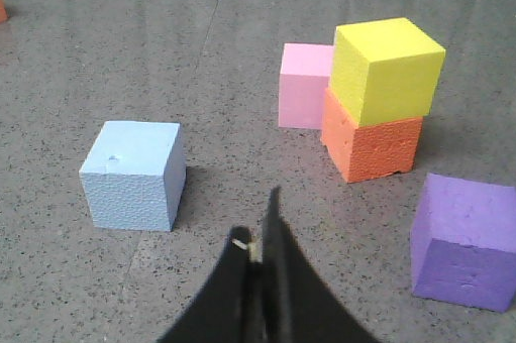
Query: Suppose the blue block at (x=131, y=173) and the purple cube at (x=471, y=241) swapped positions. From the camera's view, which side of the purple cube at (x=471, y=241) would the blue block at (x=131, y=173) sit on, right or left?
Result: Right
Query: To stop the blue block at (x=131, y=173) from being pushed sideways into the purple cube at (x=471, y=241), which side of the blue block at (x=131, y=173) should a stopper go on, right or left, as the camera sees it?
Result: Right
